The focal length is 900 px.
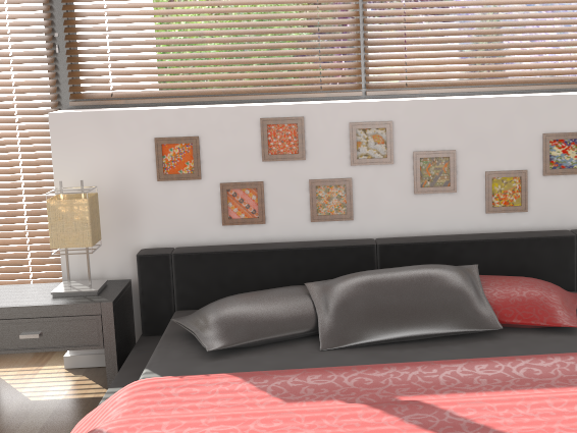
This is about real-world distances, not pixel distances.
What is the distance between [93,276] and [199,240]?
1.71 feet

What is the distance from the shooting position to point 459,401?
107 inches

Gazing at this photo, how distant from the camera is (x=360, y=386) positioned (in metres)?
2.95

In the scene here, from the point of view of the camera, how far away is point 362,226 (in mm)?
4247

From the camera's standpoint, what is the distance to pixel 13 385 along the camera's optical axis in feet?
13.7

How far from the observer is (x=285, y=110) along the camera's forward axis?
4.16 m

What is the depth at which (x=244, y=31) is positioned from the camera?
14.4 ft

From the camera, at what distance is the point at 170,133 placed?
4191 millimetres

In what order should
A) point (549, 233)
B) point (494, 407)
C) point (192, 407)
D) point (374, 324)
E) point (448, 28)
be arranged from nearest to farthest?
1. point (494, 407)
2. point (192, 407)
3. point (374, 324)
4. point (549, 233)
5. point (448, 28)

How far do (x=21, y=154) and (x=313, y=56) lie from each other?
1493 millimetres

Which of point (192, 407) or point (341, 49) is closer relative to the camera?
point (192, 407)

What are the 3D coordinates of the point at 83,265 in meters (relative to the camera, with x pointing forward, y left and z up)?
(4.31, 0.95, -0.23)

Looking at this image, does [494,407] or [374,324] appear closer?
[494,407]

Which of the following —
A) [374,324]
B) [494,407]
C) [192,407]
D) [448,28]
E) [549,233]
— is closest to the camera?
[494,407]

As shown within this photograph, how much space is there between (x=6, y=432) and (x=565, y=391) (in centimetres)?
217

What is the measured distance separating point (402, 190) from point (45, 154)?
5.72ft

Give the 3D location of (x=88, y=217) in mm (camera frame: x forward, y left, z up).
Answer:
(3960, 852, -3)

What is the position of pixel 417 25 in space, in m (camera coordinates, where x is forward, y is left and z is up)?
(4.36, -0.63, 0.93)

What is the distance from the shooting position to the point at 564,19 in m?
4.34

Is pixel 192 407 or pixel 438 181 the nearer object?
pixel 192 407

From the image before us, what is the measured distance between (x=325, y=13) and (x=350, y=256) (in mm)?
1199

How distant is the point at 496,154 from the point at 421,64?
0.59 meters

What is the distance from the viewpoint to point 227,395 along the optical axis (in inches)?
116
